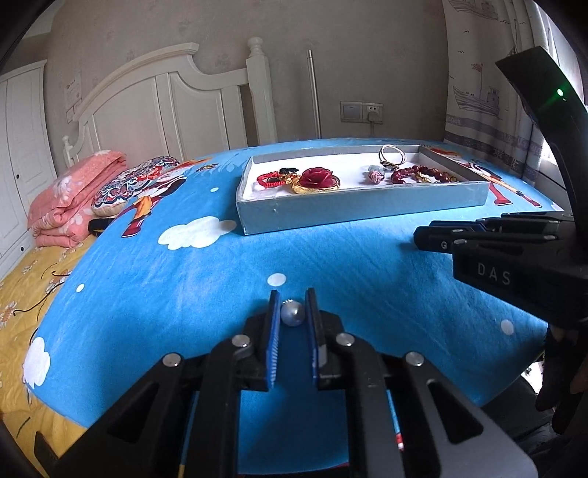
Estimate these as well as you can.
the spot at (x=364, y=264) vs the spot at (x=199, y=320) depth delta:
2.7 cm.
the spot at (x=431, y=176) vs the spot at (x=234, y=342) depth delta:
18.2 cm.
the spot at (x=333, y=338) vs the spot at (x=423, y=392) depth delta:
3.1 cm.
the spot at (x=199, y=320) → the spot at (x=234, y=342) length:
6.8 cm.
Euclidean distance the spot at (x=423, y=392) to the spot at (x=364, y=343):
2.9 cm.
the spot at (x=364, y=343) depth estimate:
7.3 cm.
